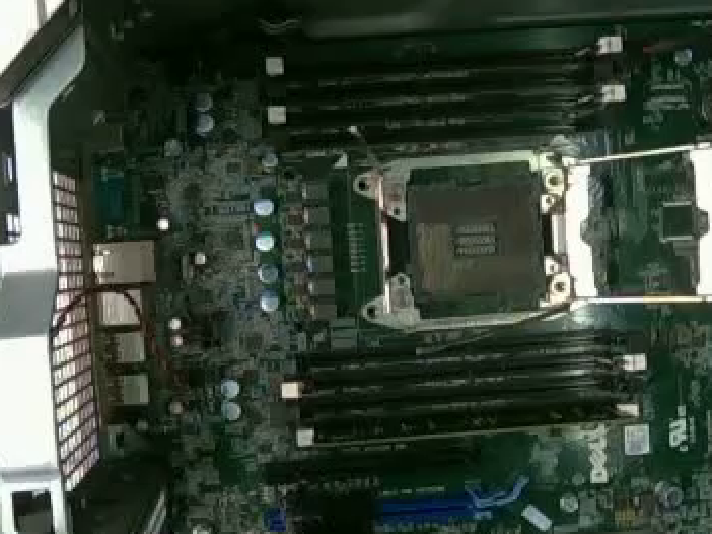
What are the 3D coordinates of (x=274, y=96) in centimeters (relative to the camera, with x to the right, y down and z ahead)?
(-3.4, -7.1, 33.5)

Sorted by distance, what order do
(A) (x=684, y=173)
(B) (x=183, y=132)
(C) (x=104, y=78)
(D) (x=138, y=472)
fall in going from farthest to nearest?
(A) (x=684, y=173), (B) (x=183, y=132), (D) (x=138, y=472), (C) (x=104, y=78)

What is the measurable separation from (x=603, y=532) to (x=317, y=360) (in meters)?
0.151

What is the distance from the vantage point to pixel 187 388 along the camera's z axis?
345mm

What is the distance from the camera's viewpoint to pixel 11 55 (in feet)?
0.645

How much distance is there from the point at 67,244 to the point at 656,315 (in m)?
0.254

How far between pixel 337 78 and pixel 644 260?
158 mm

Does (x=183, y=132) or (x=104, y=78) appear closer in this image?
(x=104, y=78)

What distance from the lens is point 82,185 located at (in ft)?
1.025

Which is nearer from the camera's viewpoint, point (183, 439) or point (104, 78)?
point (104, 78)

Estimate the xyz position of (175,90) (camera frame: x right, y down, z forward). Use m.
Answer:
(-0.079, -0.077, 0.344)

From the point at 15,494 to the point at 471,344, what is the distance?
0.214 meters

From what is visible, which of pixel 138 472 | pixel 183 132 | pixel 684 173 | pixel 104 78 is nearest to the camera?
pixel 104 78

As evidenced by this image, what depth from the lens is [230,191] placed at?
0.347m

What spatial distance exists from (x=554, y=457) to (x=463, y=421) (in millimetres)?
46

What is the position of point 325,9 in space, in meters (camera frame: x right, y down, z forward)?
(-0.013, -0.102, 0.319)

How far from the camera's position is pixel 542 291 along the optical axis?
1.180 ft

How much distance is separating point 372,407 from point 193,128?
144 millimetres

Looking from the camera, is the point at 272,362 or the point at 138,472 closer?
the point at 138,472

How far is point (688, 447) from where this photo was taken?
369 mm

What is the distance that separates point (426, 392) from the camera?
35.4 cm

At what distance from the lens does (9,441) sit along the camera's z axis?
19.4cm

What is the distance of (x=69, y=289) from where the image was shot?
0.900ft
